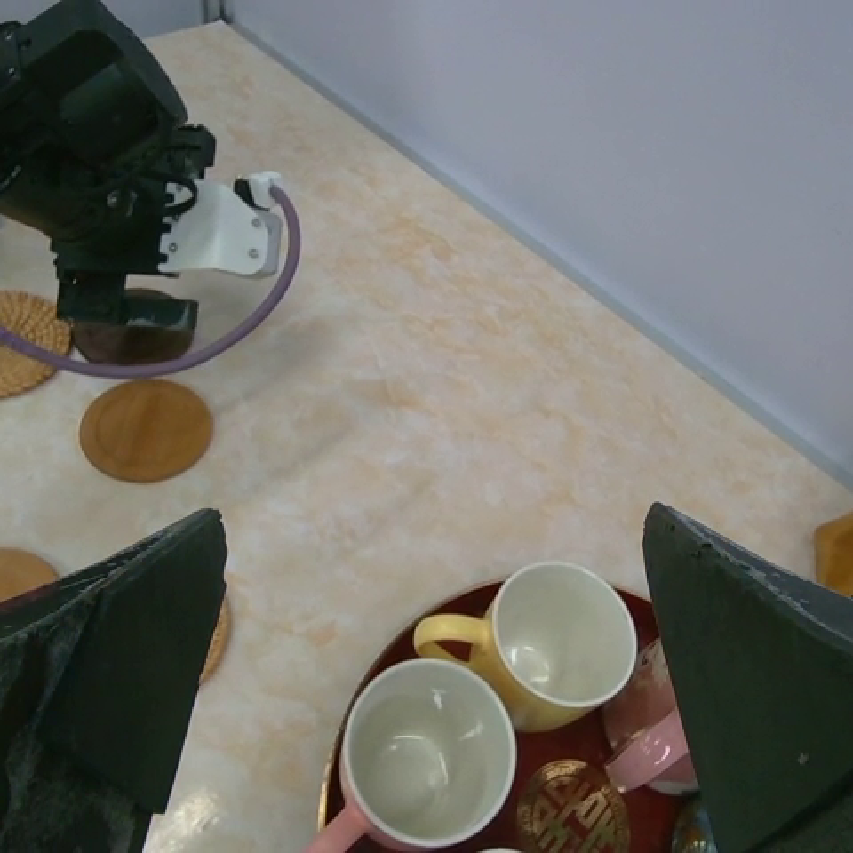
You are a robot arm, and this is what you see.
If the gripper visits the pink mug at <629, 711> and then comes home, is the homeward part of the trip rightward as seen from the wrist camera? No
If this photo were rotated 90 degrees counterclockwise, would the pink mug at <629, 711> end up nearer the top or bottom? Top
